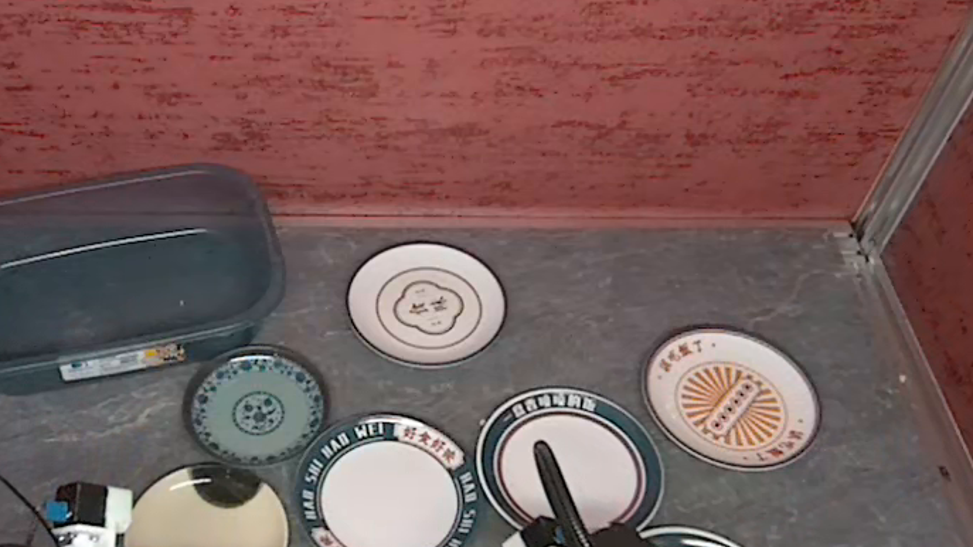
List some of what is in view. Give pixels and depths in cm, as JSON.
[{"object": "white plate green HAO SHI rim", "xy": [380, 496], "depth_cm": 100.4}, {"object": "blue translucent plastic bin", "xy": [24, 288], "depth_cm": 118.4}, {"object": "white plate flower outline", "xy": [427, 303], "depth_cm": 116.2}, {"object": "white plate orange sunburst", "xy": [735, 397], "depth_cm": 108.4}, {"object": "small teal patterned plate", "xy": [254, 404], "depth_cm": 107.5}]
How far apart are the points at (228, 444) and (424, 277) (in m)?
0.313
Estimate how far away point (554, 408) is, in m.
1.067
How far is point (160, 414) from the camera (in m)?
1.068
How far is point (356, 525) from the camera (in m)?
0.978
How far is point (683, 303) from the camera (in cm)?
118.1
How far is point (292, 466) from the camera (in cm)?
100.6
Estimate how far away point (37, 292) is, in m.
1.177
